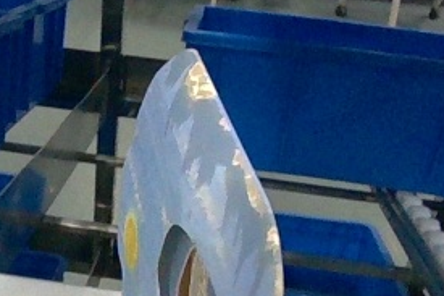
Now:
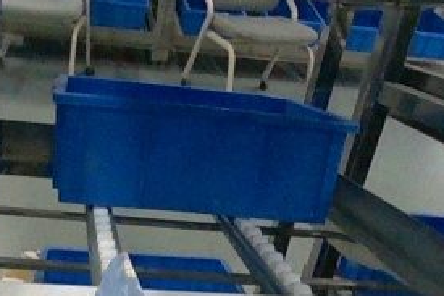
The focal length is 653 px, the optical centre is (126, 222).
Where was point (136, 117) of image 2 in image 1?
[283, 63]
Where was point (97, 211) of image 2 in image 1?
hidden
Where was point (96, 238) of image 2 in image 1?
hidden
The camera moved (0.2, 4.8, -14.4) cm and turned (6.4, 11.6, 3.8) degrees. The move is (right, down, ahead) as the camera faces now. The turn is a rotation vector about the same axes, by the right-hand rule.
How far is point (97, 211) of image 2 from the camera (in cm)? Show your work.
Same point in image 1: hidden, so can't triangulate
Depth by eye: about 99.5 cm
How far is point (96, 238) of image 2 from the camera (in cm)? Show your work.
Same point in image 1: hidden, so can't triangulate
Depth by eye: about 88.7 cm
